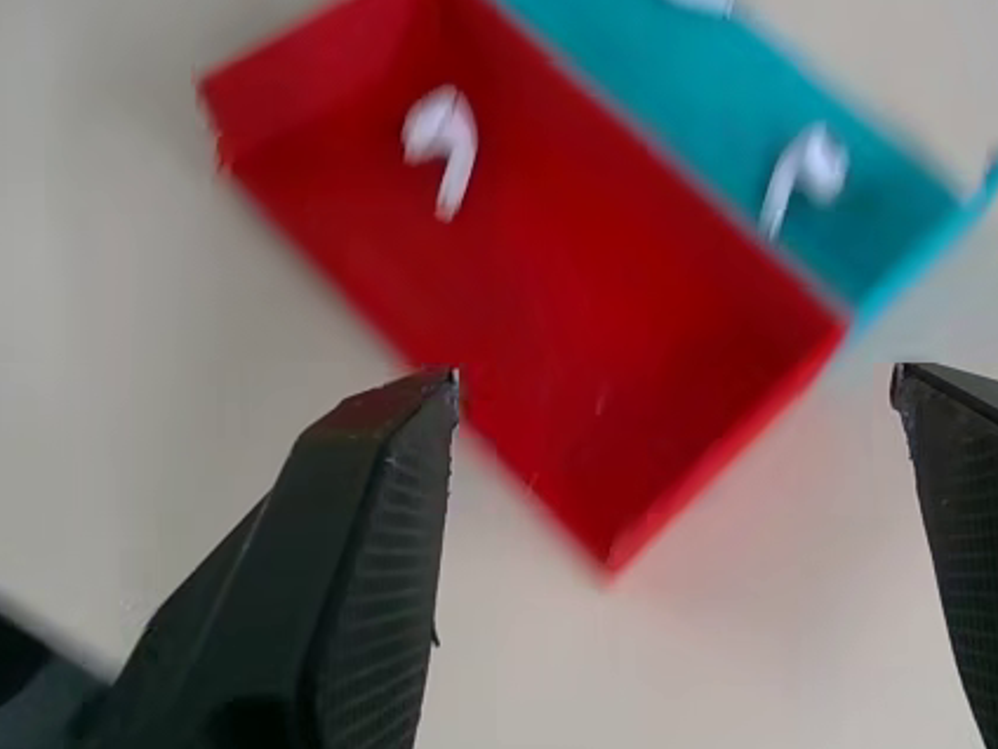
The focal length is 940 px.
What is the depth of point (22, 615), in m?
0.20
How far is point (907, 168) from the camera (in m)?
0.27
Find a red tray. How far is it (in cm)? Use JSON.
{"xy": [617, 382], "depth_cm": 22.8}
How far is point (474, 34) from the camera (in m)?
0.25
